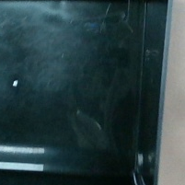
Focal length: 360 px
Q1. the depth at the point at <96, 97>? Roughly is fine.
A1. approximately 41 cm

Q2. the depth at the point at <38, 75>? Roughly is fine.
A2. approximately 42 cm

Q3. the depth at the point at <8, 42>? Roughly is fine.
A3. approximately 41 cm

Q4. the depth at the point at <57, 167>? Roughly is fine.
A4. approximately 43 cm

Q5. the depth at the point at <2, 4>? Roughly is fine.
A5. approximately 39 cm

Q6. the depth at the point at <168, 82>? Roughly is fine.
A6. approximately 42 cm

